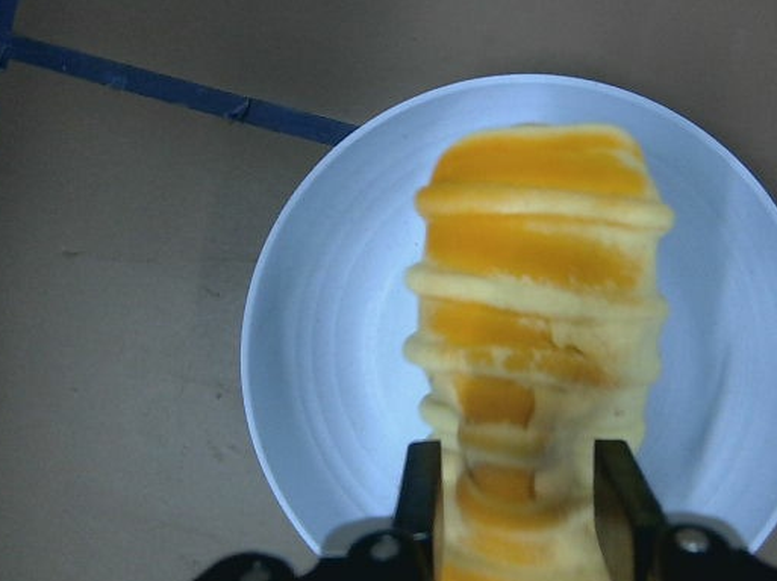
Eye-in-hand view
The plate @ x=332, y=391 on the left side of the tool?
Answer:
yes
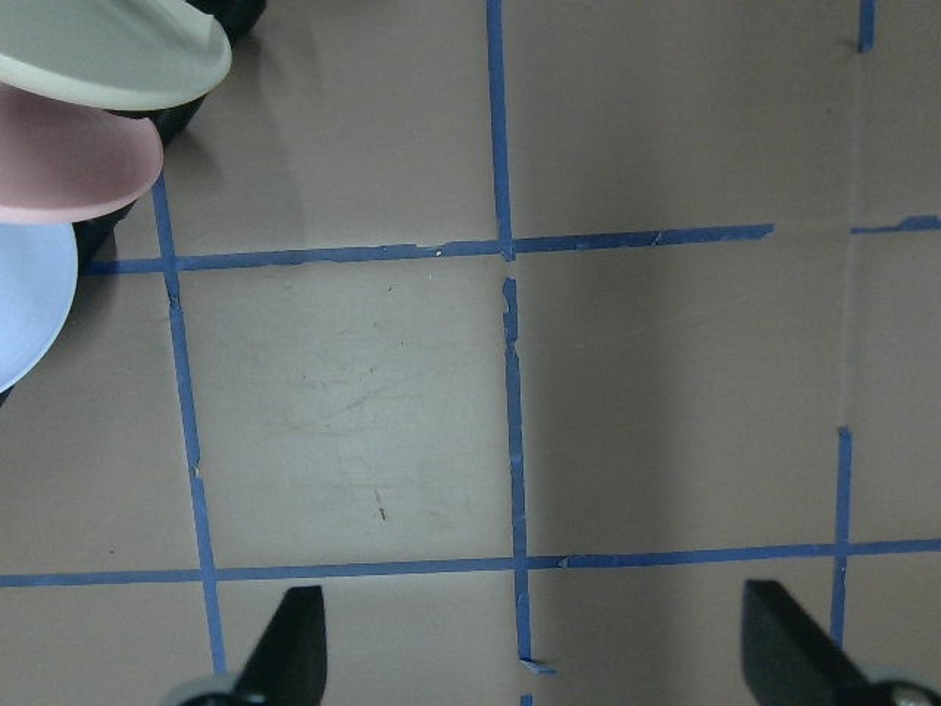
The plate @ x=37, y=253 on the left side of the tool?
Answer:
yes
